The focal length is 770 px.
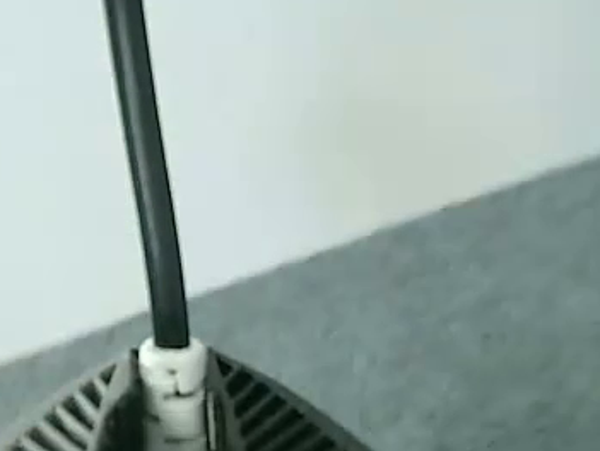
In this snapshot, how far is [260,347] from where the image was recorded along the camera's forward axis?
506mm

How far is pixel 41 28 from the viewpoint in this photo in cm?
40.7

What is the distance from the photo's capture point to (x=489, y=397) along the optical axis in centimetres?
45.1

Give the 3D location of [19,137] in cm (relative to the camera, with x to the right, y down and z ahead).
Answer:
(-16.8, -5.3, 45.2)

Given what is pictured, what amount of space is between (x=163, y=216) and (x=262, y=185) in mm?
396

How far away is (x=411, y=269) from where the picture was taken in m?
0.527

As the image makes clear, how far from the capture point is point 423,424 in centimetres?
44.7

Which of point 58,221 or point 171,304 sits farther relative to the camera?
point 58,221

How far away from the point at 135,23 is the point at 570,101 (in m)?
0.451

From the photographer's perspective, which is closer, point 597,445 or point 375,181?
point 597,445

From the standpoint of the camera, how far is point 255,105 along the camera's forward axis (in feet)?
1.537

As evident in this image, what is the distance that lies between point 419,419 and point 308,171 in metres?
0.172

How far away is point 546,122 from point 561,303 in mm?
121

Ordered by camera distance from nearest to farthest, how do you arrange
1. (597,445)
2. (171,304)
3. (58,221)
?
(171,304), (597,445), (58,221)

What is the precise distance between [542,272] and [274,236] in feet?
0.582

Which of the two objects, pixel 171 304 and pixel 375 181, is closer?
pixel 171 304

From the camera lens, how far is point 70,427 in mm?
101

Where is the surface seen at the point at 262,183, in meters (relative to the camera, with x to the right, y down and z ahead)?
(-0.025, -0.028, 0.513)

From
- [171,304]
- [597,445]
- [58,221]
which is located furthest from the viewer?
[58,221]

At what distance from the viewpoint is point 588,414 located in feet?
1.424

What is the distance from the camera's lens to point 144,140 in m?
0.115

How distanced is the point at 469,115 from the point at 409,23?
86mm

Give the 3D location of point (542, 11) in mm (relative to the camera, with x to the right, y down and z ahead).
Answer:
(138, -123, 460)
